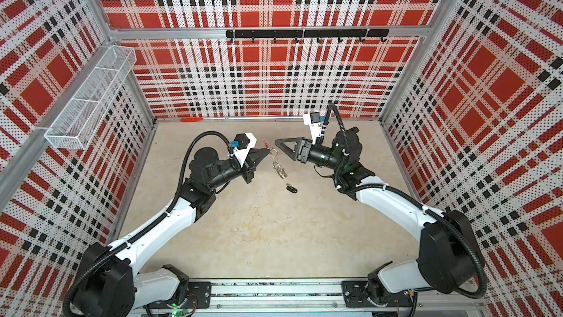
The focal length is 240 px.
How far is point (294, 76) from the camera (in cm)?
112.0
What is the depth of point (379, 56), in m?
1.025
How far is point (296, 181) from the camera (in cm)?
102.5
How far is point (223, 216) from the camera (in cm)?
92.2
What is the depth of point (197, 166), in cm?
56.4
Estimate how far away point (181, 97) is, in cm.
120.0
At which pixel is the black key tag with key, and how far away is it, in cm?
(290, 187), 98.9 cm
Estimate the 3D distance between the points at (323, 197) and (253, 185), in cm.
27.8
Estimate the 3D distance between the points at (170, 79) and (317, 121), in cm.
74.3
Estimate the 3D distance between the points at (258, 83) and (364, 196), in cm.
73.4
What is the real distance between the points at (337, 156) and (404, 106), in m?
0.702
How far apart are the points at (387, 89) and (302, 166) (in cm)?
55.9
